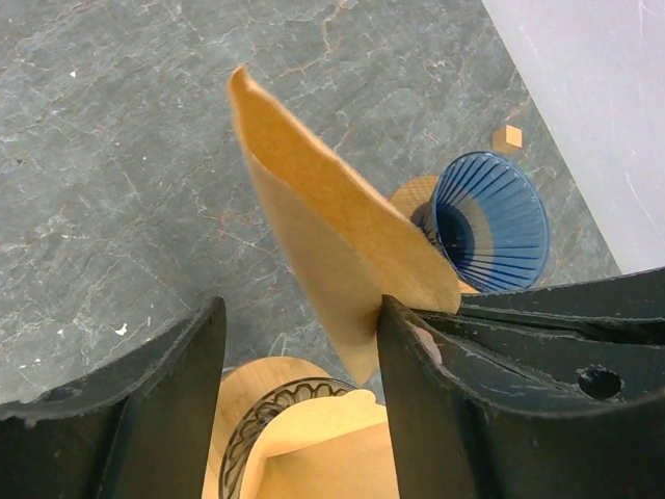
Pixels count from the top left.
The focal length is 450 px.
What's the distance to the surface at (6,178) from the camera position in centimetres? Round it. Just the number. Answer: 35
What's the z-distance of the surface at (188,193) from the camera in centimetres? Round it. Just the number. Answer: 41
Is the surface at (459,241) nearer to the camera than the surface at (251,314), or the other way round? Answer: surface at (459,241)
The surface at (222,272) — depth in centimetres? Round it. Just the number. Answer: 41
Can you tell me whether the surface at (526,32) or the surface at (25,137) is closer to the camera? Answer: surface at (25,137)
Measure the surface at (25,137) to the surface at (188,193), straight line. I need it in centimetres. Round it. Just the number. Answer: 14
